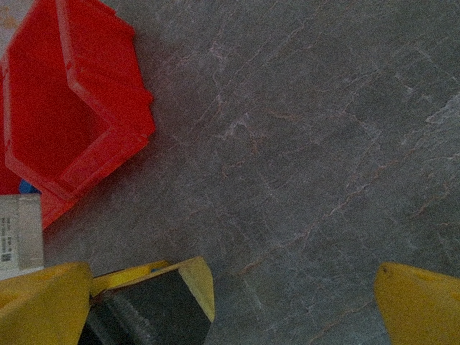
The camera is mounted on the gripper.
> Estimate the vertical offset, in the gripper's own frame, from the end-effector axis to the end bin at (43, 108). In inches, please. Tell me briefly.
Approximately 0.1 inches up.
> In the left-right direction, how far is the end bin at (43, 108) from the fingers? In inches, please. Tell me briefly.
About 7.9 inches left.
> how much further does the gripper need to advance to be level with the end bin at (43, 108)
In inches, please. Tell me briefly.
8.9 inches ahead.
